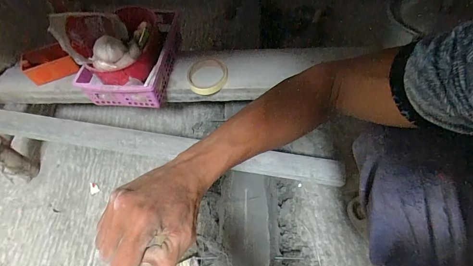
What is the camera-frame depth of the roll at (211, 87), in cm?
59.6
